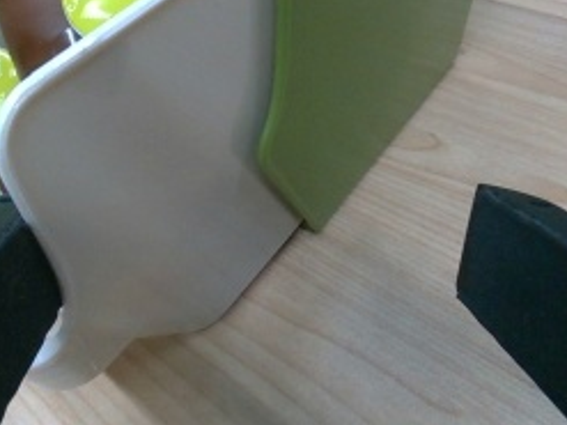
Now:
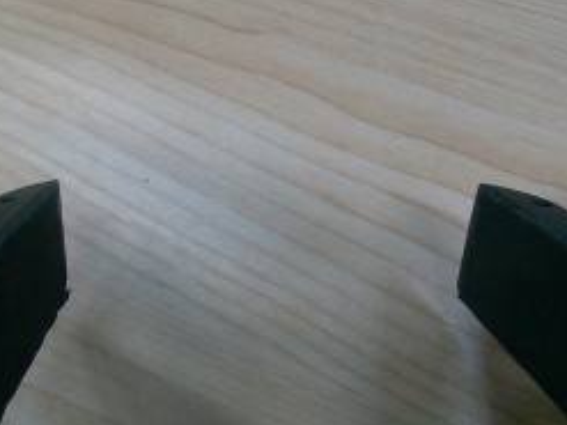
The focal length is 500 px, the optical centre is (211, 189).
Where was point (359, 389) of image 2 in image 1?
out of view
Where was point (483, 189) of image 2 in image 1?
on the gripper
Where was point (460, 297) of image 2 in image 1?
on the gripper
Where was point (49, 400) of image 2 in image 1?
out of view
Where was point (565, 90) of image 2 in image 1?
out of view
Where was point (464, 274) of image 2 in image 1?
on the gripper
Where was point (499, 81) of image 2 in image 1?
out of view
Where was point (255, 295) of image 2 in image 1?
out of view
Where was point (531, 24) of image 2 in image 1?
out of view
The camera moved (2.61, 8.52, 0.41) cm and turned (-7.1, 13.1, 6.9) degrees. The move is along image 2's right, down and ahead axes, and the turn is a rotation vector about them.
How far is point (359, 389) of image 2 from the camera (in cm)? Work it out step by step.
In image 1: out of view, so can't triangulate
Estimated depth ≈ 9.9 cm
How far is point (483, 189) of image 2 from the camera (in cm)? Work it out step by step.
In image 1: it moves with the camera, so can't triangulate
Estimated depth ≈ 8.7 cm
